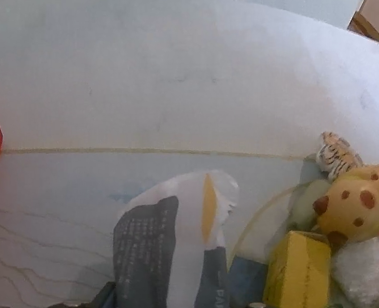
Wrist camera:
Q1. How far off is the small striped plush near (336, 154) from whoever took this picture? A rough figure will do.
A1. 212 mm

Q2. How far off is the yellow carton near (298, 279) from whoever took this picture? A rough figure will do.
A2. 143 mm

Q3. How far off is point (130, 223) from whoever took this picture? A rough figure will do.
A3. 124 mm

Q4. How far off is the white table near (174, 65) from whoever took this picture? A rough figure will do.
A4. 272 mm

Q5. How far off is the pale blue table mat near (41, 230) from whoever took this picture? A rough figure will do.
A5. 162 mm

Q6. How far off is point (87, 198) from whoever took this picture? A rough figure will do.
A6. 179 mm

